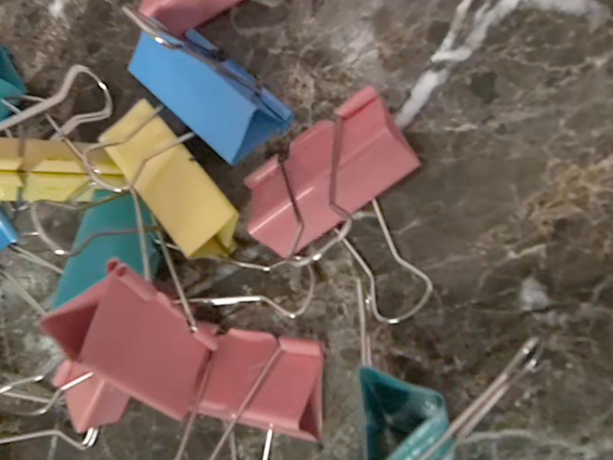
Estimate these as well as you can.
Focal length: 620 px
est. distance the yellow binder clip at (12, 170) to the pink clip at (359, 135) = 0.110 meters.
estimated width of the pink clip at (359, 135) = 0.028 meters.
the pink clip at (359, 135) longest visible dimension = 0.053 meters.
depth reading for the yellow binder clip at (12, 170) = 0.199 meters.
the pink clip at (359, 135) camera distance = 0.179 meters.
